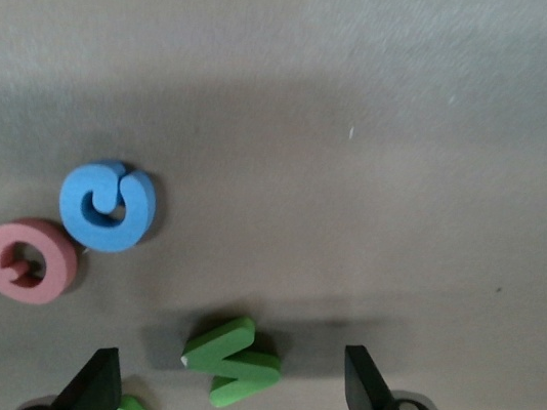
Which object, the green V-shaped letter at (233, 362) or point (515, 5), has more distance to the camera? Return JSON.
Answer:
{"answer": "green V-shaped letter at (233, 362)"}
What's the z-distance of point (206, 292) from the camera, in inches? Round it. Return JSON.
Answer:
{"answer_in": 6}
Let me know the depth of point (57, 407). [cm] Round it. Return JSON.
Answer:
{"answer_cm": 11}
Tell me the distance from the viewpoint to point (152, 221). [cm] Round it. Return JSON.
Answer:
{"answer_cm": 14}
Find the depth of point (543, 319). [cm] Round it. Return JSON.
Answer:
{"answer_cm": 15}
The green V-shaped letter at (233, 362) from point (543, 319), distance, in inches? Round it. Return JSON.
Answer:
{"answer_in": 5}
